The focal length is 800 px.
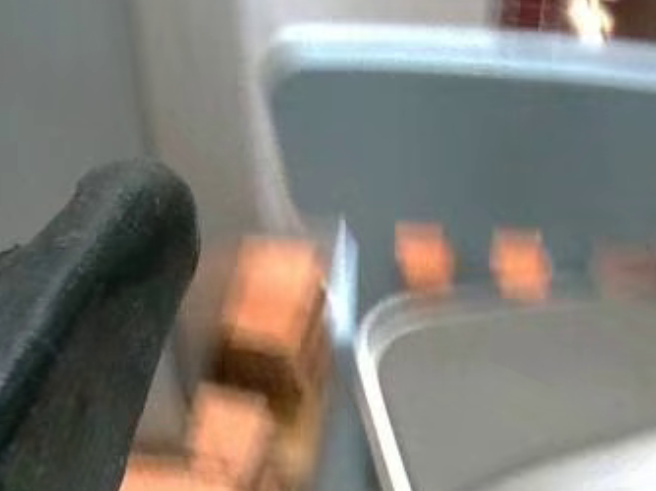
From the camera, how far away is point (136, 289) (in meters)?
0.087

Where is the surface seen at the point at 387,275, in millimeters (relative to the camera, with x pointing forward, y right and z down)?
(708, 53, 26)

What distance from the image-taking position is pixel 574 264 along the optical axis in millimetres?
653

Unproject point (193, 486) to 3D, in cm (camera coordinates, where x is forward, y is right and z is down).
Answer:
(78.6, -13.0, 23.1)

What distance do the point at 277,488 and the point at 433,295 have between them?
38.7 cm

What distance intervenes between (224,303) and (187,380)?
146 millimetres

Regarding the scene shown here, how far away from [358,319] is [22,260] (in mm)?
669

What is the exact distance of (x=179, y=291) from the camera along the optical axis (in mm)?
103

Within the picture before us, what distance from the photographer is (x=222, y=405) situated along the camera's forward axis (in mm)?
867

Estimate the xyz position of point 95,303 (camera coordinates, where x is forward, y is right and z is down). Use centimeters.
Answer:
(7.5, -2.2, 0.5)

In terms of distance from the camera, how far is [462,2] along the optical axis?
35.04 inches

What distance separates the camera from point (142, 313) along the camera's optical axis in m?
0.090

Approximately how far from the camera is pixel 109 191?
0.088 metres

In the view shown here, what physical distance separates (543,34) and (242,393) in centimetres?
55.5

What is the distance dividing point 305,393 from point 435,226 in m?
0.409

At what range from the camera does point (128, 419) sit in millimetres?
89

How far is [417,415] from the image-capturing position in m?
0.571
